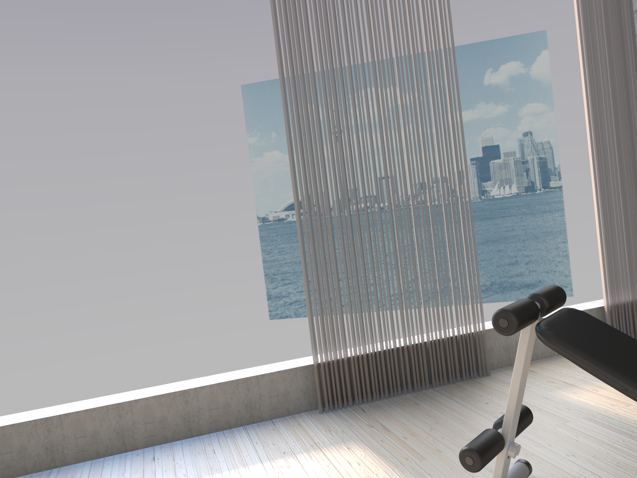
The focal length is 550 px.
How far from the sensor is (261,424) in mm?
3009

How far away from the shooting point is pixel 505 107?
101 ft

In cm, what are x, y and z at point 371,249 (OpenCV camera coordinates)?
(31, 6, 316)

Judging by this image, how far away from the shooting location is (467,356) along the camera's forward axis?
135 inches

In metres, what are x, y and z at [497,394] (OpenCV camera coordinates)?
(0.98, 0.85, 3.03)

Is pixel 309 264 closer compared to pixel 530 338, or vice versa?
pixel 530 338

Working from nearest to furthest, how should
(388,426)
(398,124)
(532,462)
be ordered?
(532,462) < (388,426) < (398,124)

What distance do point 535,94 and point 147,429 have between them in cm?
3165

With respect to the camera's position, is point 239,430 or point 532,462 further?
point 239,430

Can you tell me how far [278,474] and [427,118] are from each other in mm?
31095

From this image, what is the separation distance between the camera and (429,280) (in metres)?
3.25

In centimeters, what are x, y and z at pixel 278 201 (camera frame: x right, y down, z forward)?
(-244, -232, 3402)

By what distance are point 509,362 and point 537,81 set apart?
30414 millimetres

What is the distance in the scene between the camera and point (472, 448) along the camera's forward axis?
1749mm

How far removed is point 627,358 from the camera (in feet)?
5.20

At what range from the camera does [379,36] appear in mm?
3159

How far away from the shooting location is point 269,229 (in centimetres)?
3427

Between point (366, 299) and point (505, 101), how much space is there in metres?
30.5

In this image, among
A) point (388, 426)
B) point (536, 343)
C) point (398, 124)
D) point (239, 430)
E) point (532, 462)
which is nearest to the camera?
point (532, 462)

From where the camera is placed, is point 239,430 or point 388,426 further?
point 239,430

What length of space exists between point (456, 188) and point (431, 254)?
96.5 ft

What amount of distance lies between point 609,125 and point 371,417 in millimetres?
2461

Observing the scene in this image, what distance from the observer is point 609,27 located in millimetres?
3642
